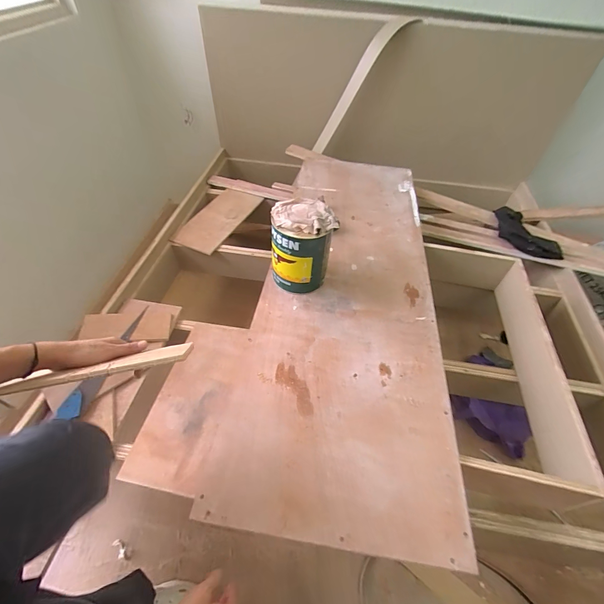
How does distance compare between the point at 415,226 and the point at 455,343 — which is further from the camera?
the point at 455,343

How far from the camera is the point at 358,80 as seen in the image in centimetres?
136.6

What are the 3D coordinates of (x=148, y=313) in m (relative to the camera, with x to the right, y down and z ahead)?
(-0.502, 0.037, 1.046)

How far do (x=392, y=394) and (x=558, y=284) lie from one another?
38.13 inches

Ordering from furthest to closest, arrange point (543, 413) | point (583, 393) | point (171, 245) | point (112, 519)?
point (171, 245) > point (112, 519) > point (583, 393) > point (543, 413)

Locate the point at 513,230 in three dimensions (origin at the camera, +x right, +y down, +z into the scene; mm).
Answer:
(833, -282, 1265)

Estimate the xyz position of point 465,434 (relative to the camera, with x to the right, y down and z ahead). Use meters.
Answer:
(0.645, 0.522, 1.266)

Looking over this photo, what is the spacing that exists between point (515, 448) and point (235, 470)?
1.08 metres

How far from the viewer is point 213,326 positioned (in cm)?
106.1

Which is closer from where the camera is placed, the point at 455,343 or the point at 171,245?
the point at 171,245

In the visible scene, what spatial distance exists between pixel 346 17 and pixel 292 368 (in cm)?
132.5

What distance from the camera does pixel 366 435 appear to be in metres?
0.67

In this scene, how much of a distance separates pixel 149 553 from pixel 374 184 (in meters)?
1.56

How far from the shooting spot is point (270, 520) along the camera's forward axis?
0.56 metres

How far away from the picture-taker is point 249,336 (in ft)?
2.73

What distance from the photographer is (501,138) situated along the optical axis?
1728 mm

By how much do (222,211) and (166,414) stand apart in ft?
3.11

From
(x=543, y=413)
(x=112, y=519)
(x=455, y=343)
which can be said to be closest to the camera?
(x=543, y=413)

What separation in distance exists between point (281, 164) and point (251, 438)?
1.49 m

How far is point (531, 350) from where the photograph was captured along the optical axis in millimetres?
905

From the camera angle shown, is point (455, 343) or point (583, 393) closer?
point (583, 393)

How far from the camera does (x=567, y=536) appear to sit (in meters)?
0.73

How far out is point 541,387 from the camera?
33.38 inches
